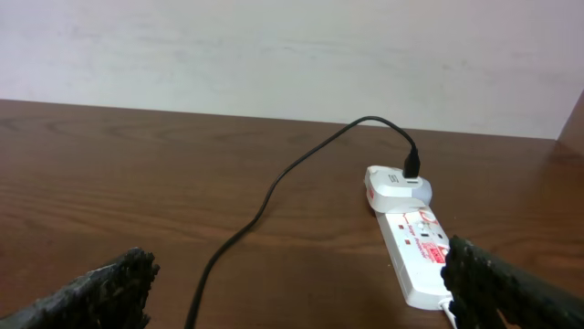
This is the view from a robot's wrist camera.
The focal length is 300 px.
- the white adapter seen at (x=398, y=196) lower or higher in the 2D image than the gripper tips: higher
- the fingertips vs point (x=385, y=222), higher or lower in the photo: lower
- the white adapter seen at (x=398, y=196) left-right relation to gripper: right
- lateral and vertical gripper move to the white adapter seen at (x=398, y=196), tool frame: 4.7in right; 3.9in down
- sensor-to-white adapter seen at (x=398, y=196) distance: 12.9in
